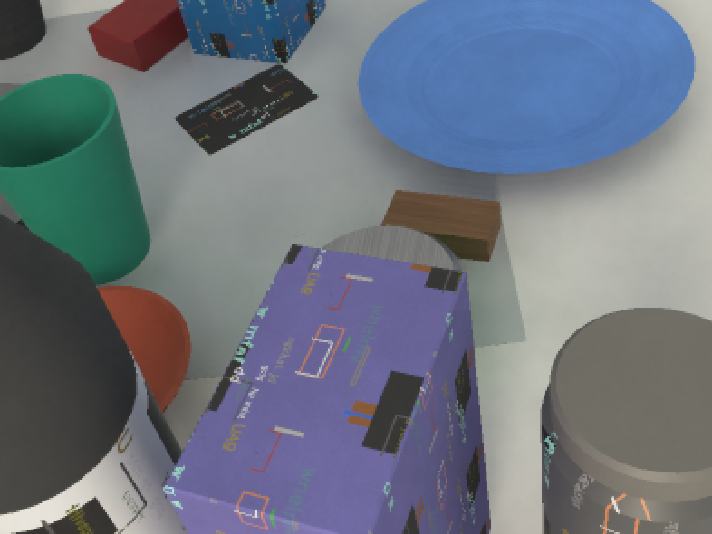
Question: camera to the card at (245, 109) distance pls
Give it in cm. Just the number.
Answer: 63.9

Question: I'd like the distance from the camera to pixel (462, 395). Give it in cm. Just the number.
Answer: 31.4

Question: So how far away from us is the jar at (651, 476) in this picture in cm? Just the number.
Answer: 27.3

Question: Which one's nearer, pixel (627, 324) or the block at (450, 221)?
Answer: pixel (627, 324)

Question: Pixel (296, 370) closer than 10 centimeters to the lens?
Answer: No.

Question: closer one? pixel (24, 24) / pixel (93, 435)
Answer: pixel (93, 435)

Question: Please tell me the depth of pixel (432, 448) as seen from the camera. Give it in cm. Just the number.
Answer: 28.4

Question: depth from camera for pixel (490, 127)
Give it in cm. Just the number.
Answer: 58.3

